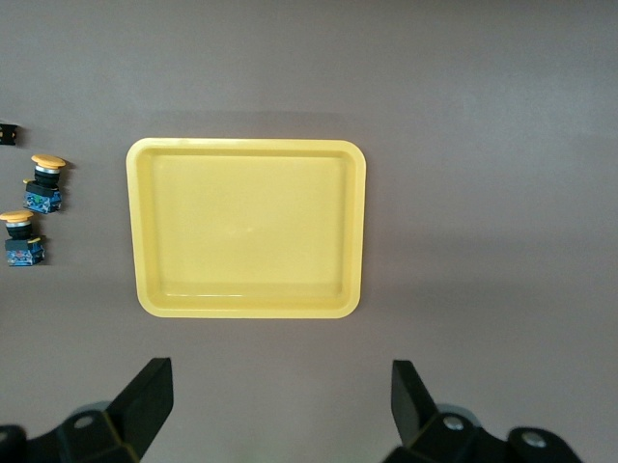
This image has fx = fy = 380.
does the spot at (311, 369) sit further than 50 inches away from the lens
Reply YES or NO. NO
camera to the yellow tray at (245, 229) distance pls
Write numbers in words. Twenty-two inches
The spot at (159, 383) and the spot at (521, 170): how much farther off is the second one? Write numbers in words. Seventeen inches
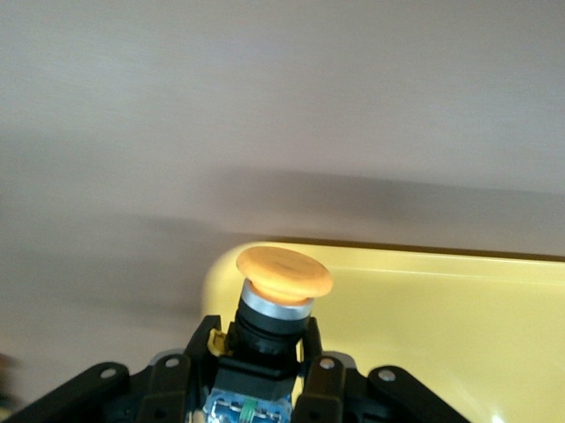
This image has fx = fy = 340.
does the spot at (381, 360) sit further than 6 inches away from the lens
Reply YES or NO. YES
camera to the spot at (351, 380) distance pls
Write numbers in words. Five inches
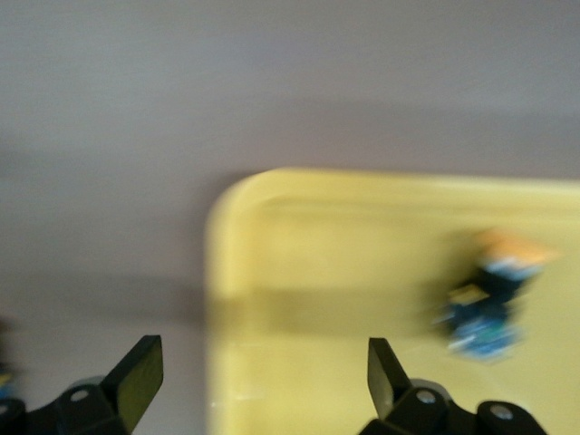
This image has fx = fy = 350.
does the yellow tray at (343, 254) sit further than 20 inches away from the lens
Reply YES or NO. NO
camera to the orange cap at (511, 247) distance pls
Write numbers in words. Nine inches
